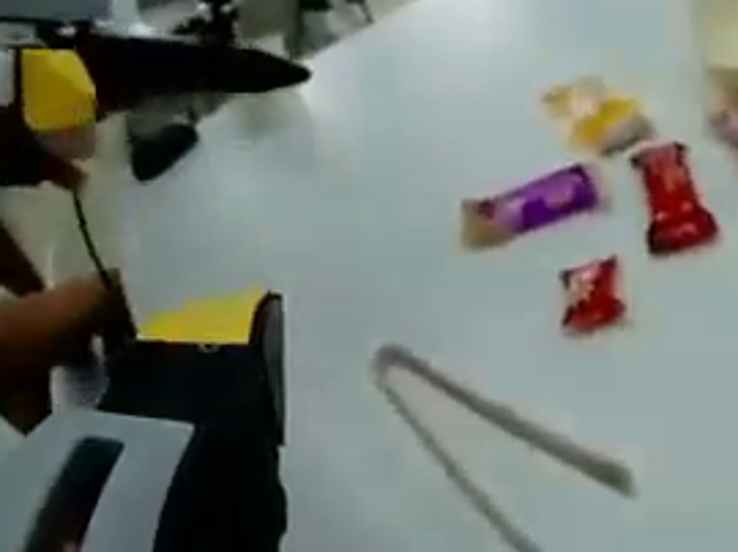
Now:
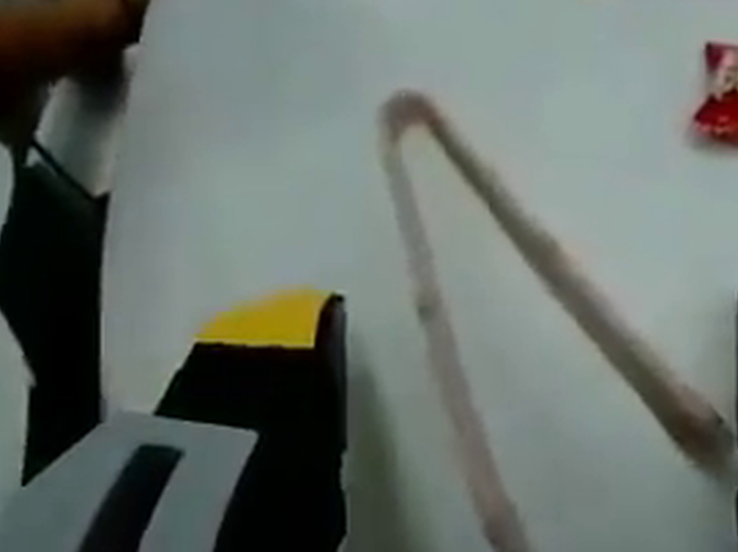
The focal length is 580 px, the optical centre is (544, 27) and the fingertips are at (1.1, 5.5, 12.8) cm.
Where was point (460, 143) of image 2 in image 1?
[430, 369]
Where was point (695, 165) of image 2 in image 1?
[571, 347]
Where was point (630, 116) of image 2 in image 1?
[523, 329]
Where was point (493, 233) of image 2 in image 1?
[468, 415]
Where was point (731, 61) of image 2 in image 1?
[576, 279]
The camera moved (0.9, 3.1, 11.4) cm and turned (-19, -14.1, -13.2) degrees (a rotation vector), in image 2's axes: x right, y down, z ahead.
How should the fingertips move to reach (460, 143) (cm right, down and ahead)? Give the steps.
In image 1: (430, 369)
Lens distortion: too large to triangulate
Depth ≈ 17.9 cm
Right of the camera = (x − centre x) × depth / focal length = (460 − 544) × 17.9 / 580 = -2.6 cm
Down from the camera = (y − centre y) × depth / focal length = (143 − 27) × 17.9 / 580 = 3.6 cm
From the fingertips = (right, down, depth) − fingertips = (-2.6, 3.6, 17.9) − (1.1, 5.5, 12.8) = (-3.7, -1.9, 5.1) cm
Between the fingers? no
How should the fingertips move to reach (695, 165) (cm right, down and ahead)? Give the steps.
In image 1: (571, 347)
Lens distortion: too large to triangulate
Depth ≈ 15.5 cm
Right of the camera ≈ 4.2 cm
Down from the camera ≈ 3.8 cm
From the fingertips = (right, down, depth) − fingertips = (4.2, 3.8, 15.5) − (1.1, 5.5, 12.8) = (3.1, -1.7, 2.7) cm
Between the fingers? no
